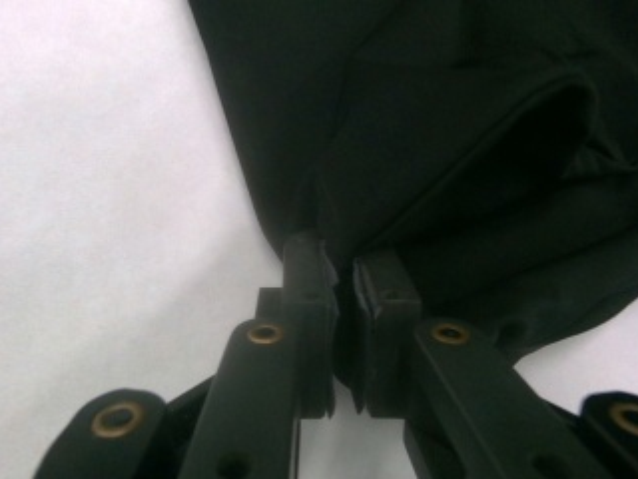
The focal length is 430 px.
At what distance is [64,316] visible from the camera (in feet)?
0.320

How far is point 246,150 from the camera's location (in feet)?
0.370

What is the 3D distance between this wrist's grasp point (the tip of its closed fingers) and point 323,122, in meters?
0.038

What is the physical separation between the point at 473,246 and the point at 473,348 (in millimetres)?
48

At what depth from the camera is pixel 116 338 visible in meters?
0.098

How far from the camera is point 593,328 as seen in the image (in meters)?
0.121

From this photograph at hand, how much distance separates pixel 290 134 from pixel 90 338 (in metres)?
0.068

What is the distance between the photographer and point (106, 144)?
0.119 metres

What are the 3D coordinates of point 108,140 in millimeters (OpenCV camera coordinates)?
(-60, -28, 120)

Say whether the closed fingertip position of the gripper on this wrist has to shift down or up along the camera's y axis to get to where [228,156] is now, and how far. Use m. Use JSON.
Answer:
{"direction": "up", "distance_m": 0.031}

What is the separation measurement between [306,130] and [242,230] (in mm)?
31

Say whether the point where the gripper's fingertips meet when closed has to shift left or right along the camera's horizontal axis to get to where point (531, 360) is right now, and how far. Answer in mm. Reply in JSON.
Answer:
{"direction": "right", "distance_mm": 49}

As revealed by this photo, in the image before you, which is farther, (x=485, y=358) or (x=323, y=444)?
(x=323, y=444)

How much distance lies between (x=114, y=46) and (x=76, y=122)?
32 mm

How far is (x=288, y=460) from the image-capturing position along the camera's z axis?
47 millimetres

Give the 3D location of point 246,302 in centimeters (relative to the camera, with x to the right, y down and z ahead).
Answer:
(-1.9, 1.6, 11.0)

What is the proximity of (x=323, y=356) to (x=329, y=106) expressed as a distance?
72mm

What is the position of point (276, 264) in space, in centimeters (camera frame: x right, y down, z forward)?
(-1.1, 0.6, 11.0)

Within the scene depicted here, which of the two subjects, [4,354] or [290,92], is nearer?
[4,354]

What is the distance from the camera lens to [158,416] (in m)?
0.055

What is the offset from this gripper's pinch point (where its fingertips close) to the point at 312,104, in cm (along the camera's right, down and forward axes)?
(-0.4, -4.4, 0.3)

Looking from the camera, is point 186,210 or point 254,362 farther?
point 186,210

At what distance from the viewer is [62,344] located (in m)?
0.095

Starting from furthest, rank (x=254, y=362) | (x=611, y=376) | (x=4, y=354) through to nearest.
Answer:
(x=611, y=376) > (x=4, y=354) > (x=254, y=362)

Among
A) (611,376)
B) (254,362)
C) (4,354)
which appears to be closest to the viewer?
(254,362)

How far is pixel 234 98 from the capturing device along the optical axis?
0.121 meters

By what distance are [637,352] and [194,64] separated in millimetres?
157
